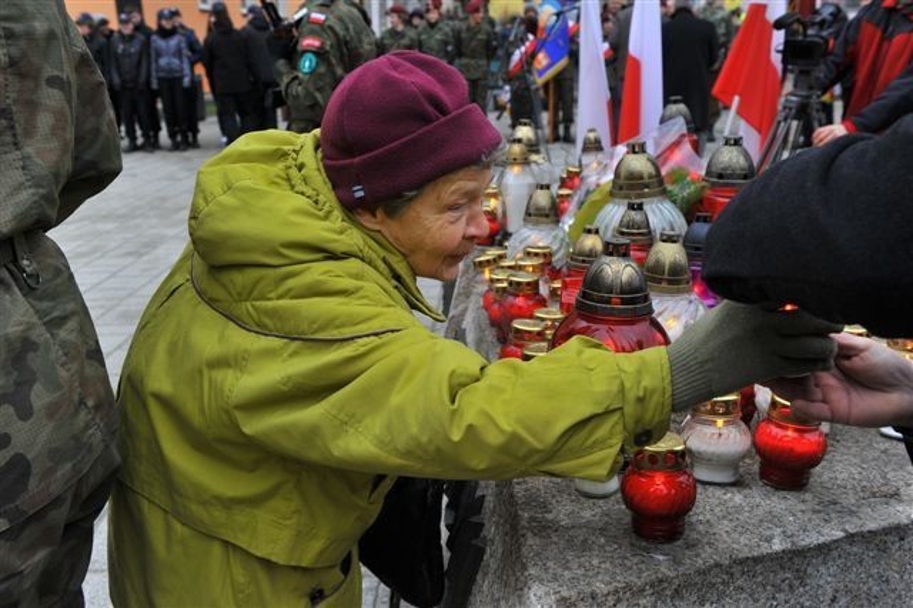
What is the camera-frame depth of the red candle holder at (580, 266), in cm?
216.2
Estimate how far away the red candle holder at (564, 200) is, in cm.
338.9
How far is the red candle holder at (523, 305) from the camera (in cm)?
222.1
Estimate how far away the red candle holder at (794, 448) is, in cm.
155.0
